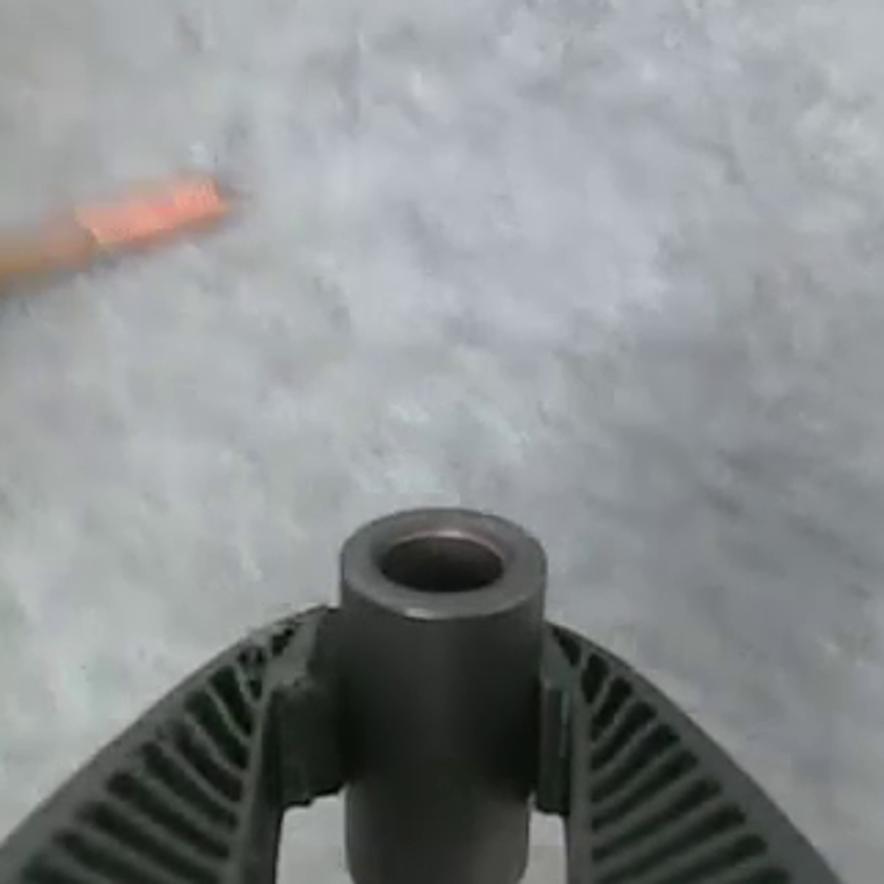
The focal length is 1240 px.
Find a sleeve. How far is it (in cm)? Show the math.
Pixel: (439, 698)
Edges: (336, 705), (539, 721)
Span in pixels = sqrt((539 - 336)**2 + (721 - 705)**2) = 204 px
Actual span ~ 2.1 cm
Distance from the camera = focal length * actual span / span in pixels = 1240 * 2.1 / 204 = 12.8 cm
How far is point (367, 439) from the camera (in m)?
0.275
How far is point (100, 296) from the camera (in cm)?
27.9
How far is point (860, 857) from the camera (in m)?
0.258
